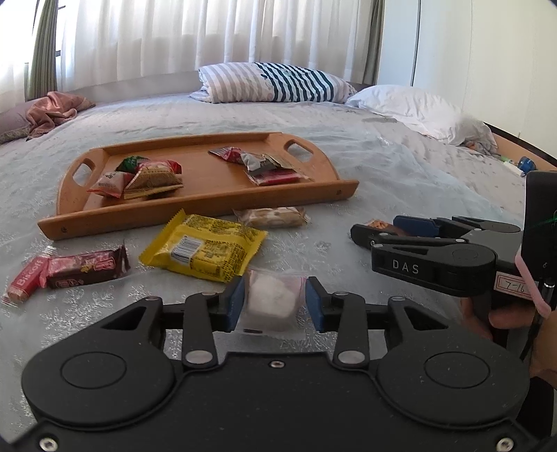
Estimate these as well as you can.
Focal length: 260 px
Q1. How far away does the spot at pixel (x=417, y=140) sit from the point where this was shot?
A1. 75.2 centimetres.

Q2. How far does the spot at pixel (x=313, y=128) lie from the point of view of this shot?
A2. 67.1 centimetres.

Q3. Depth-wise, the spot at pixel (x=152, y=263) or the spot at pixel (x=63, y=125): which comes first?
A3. The spot at pixel (x=152, y=263).

